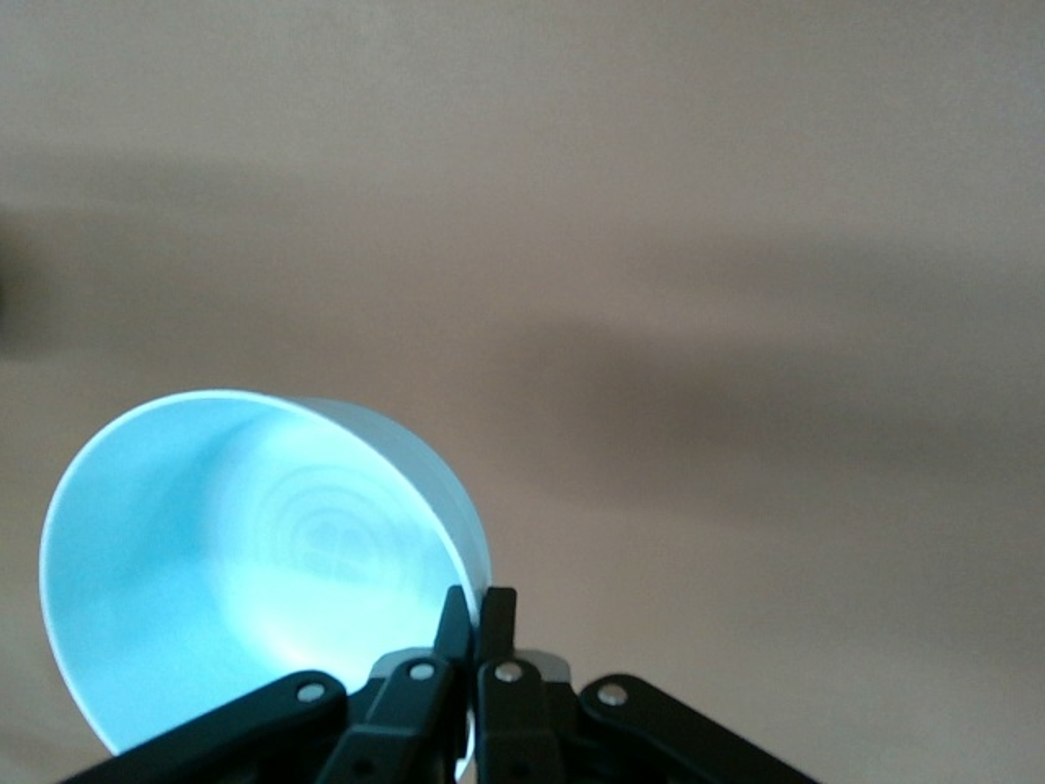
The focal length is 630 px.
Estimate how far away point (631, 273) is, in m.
0.39
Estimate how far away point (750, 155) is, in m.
0.35
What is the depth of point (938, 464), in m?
0.40
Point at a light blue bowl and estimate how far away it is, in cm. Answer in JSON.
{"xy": [240, 539], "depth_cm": 19.4}
